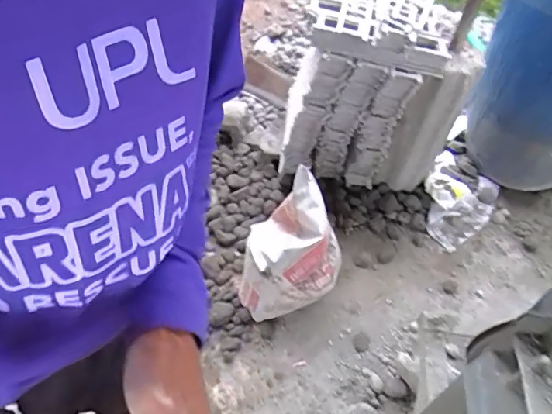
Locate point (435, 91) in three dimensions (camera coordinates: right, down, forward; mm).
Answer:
(506, -368, 1478)

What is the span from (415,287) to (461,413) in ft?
1.540

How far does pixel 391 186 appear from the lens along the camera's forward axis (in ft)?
5.939

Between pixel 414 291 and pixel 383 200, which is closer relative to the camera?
pixel 414 291

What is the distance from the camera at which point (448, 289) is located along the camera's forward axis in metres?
1.599

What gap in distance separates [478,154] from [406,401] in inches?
43.02

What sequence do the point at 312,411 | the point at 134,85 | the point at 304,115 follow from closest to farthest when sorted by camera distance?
the point at 134,85 → the point at 312,411 → the point at 304,115

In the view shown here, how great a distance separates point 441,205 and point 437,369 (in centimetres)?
80.8

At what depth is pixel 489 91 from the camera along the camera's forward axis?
176.2 centimetres

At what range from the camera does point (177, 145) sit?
0.940 ft

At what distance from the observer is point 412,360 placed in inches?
51.43

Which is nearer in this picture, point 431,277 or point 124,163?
point 124,163

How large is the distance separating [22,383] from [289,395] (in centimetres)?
101.6

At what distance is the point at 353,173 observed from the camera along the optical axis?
1.656 metres

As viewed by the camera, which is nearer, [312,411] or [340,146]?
[312,411]

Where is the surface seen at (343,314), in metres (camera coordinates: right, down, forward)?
(0.218, 0.344, 1.491)

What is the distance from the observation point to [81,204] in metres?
0.252

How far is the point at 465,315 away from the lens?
148.9 centimetres

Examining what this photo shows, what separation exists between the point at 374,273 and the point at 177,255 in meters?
1.358

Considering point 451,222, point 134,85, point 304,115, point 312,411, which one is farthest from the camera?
point 451,222

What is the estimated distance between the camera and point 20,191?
22.8 centimetres

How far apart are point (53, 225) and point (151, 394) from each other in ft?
0.368

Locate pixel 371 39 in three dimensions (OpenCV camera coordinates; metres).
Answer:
(0.260, -0.455, 1.265)
